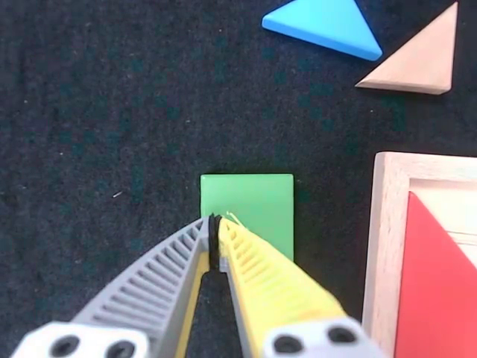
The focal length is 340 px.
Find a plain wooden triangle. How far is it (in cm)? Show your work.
Location: (420, 63)
Edges: (405, 43), (445, 92)
Apparent size = √((445 − 405)² + (92 − 43)²) = 63 px
True size ≈ 2.4 cm
Depth = focal length × true size ÷ apparent size = 340 × 2.4 ÷ 63 = 13.0 cm
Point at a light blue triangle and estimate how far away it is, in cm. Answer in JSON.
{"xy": [324, 22], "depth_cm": 12.7}
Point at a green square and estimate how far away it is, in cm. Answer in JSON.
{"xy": [247, 209], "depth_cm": 12.7}
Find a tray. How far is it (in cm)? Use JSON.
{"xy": [384, 239], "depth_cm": 13.2}
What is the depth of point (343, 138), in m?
0.134
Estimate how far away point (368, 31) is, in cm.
12.7
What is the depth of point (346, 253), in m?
0.135
